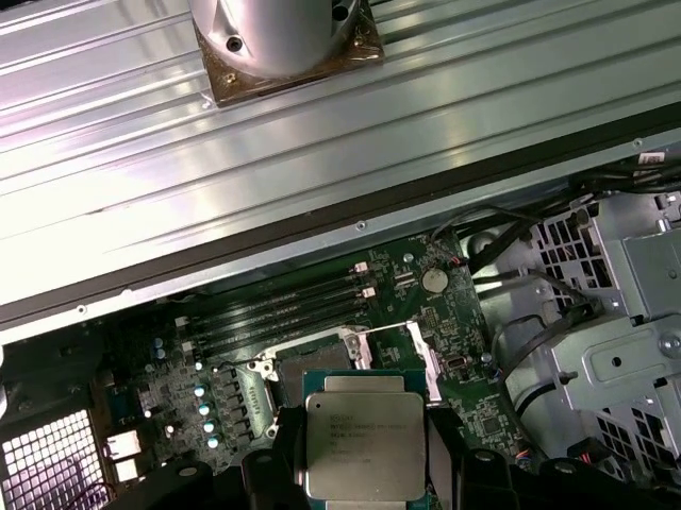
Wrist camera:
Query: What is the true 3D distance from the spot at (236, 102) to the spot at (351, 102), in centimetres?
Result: 10.4 centimetres
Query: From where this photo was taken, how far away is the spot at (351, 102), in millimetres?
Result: 378 millimetres
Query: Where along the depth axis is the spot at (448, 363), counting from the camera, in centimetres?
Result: 33.4 centimetres
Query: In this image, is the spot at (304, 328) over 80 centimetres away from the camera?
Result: no
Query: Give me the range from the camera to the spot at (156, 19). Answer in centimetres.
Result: 39.3 centimetres
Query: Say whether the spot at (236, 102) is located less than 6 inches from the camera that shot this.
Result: no
